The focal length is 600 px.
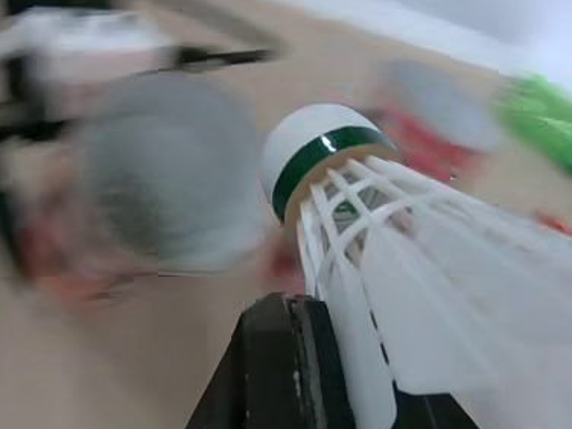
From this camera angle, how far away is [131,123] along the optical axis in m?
0.206

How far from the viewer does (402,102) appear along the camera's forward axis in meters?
0.291

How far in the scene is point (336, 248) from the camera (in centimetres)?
8.8

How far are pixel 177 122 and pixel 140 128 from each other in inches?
0.52

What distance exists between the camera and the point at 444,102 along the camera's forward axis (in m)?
0.308

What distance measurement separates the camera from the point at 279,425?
6.0 cm

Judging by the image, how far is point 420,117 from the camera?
289 millimetres

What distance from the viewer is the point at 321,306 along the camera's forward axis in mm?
77

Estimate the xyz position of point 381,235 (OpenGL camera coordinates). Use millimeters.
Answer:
(13, -3, -82)

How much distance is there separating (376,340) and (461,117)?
25.8cm

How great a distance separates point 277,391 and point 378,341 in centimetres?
1.4

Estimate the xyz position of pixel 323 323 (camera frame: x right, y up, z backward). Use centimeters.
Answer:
(0.5, -1.4, -7.3)

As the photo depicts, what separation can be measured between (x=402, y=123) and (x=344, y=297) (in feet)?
0.745

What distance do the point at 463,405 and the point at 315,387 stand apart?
1.9 cm

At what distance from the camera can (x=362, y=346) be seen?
69mm

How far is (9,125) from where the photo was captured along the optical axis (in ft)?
0.817

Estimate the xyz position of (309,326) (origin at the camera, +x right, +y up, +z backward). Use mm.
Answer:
(3, -14, -72)
